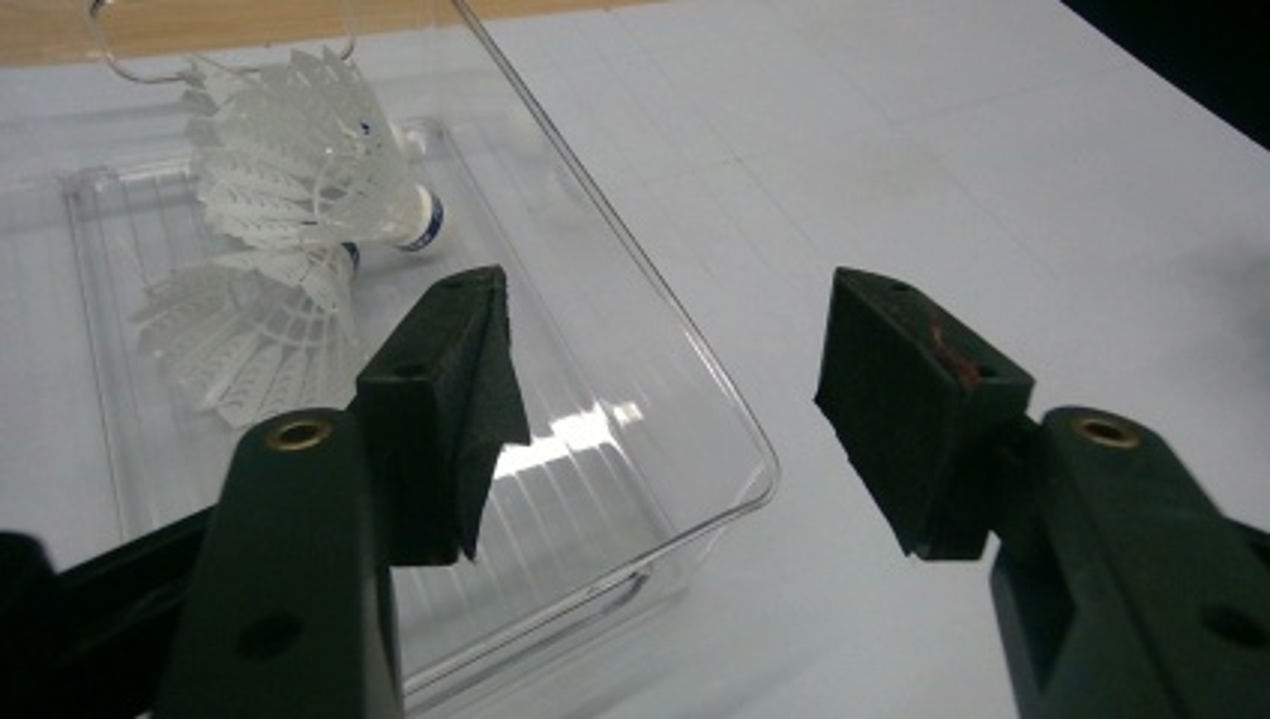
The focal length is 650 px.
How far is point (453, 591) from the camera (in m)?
0.200
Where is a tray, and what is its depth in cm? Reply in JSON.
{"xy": [645, 465], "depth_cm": 23.5}
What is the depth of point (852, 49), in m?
0.441
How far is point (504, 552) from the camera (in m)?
0.209
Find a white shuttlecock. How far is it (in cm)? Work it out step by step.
Pixel: (307, 187)
Endpoints: (313, 55), (313, 244)
Size in the image = 244 - 55 = 189 px
Actual size ≈ 6.0 cm
Distance = focal length * actual size / size in the image = 650 * 6.0 / 189 = 20.6 cm
